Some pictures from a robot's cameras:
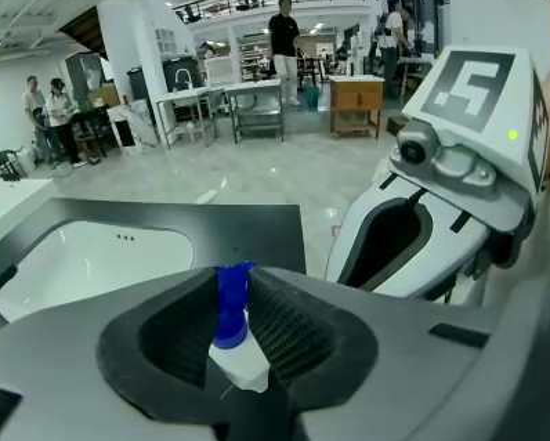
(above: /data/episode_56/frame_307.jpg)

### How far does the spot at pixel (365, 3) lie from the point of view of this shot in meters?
2.96 meters

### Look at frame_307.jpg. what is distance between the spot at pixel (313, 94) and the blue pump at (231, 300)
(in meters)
3.60 meters

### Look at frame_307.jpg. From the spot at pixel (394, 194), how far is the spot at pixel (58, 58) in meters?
6.06 meters

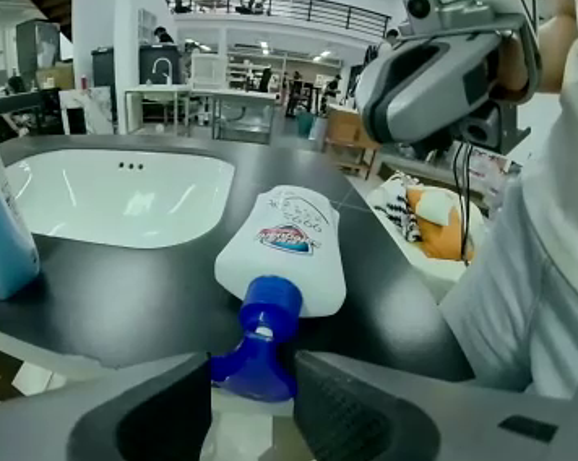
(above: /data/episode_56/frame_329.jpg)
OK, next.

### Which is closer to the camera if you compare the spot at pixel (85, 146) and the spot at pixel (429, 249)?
the spot at pixel (85, 146)

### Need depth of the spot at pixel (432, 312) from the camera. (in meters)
0.18 meters

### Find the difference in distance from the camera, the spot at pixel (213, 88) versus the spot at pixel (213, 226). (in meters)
2.54 meters

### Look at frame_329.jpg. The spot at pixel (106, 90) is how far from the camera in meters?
2.32 meters

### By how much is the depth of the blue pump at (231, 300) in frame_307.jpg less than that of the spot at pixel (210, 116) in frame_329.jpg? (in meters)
2.74 meters

